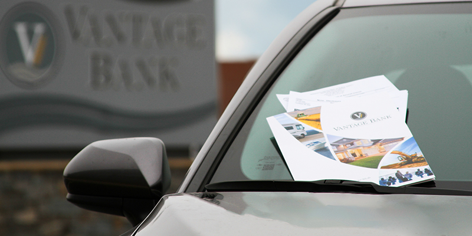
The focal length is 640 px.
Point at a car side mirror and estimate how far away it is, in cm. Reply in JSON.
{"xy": [119, 176], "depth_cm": 123.4}
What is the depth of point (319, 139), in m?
1.171
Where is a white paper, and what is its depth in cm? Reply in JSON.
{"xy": [346, 89], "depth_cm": 124.1}
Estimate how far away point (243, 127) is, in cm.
124.8
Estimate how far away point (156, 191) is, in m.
1.247
